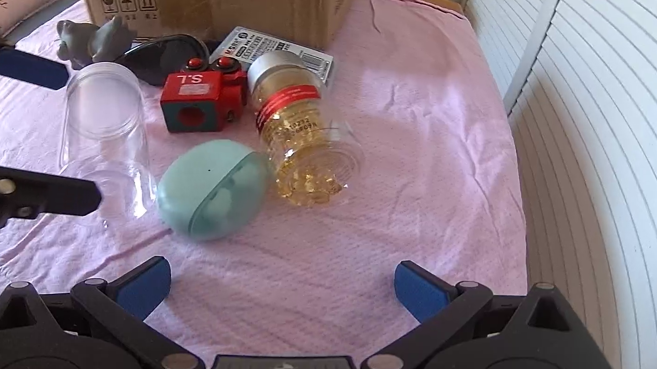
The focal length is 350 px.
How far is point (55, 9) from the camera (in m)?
0.63
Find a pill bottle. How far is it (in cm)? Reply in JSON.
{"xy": [314, 153], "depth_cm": 14.9}
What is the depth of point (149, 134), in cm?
21.1
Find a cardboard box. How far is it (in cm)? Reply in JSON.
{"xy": [299, 3], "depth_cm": 23.5}
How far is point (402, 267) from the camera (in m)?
0.13
